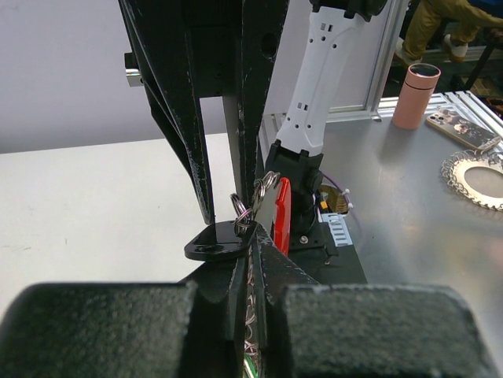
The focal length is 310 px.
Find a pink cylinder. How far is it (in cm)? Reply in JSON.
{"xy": [421, 79], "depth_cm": 64.4}
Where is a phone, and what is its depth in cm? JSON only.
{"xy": [448, 121], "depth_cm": 72.3}
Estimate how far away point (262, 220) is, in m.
0.16
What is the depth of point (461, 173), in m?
0.62
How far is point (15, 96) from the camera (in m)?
0.69
